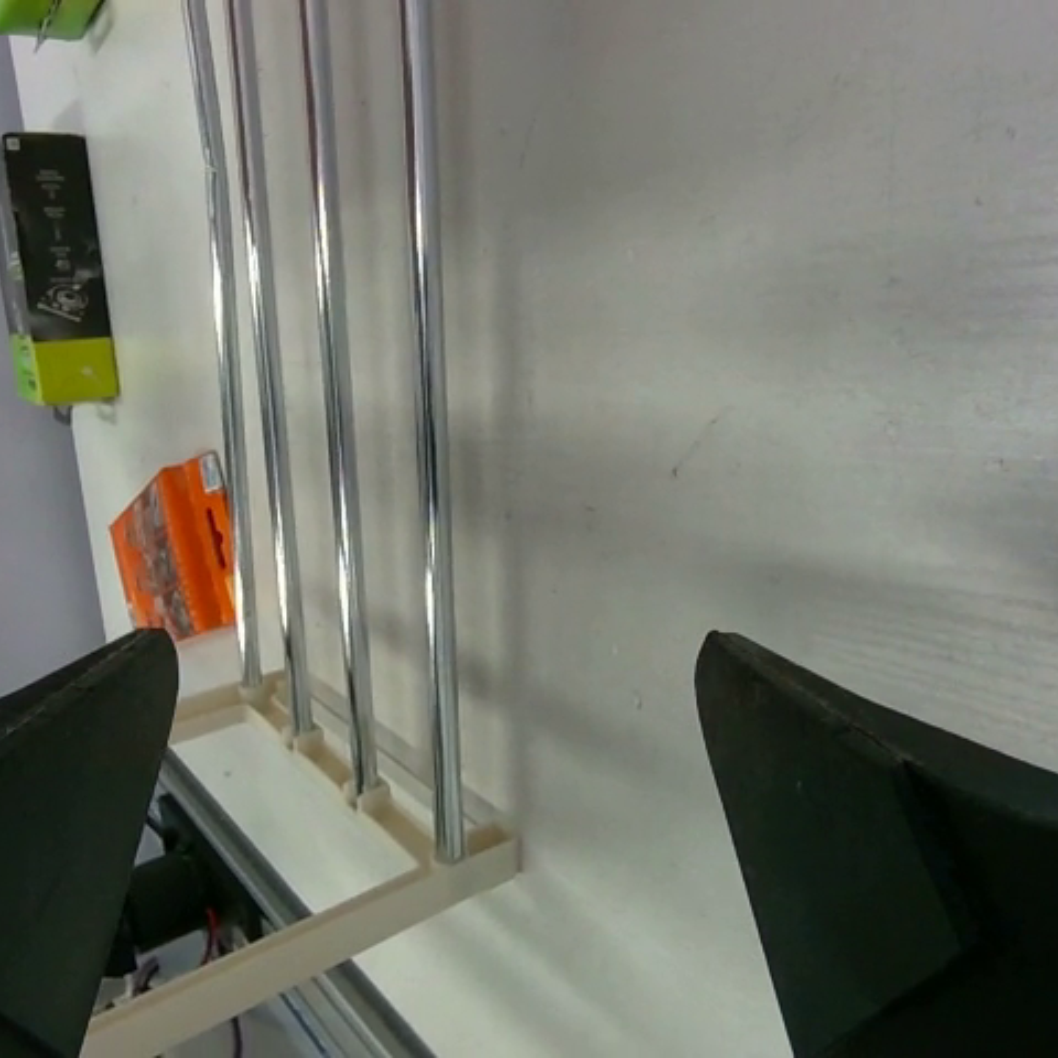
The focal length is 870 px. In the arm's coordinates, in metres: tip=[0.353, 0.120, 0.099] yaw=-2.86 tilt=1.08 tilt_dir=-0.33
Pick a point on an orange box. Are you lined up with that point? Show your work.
Orange box: pixel (173, 549)
Where the gripper would land if lowered vertically: (762, 537)
Error right in the picture ≈ -0.362 m
Error up in the picture ≈ -0.112 m
Picture right, in the arm's axes = (cos(yaw), sin(yaw)) = (cos(-2.86), sin(-2.86)) = (-0.961, -0.278)
Picture up, in the arm's axes = (-sin(yaw), cos(yaw)) = (0.278, -0.961)
Move = error right × picture right + error up × picture up = -0.362 × (-0.961, -0.278) + (-0.112) × (0.278, -0.961) = (0.317, 0.208) m
Goal = tip + move = (0.353, 0.120) + (0.317, 0.208) = (0.670, 0.328) m
Length of the move = √(0.317² + 0.208²) = 0.379 m
Lined up (within 0.02 m)? 0.379 ≥ 0.02, so no
